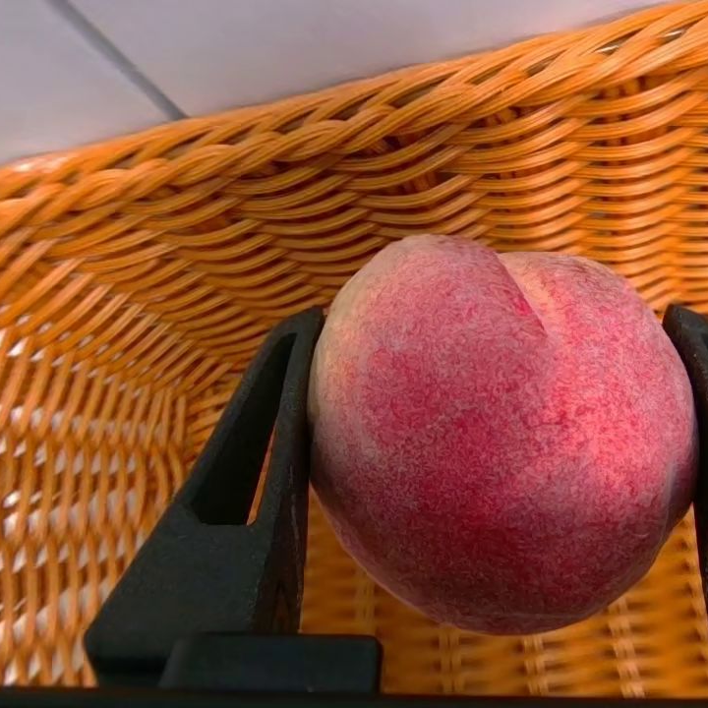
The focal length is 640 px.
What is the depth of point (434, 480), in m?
0.092
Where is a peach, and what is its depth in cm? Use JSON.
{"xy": [501, 414], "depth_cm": 9.2}
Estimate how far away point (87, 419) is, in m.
0.174
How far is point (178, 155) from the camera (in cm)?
13.2
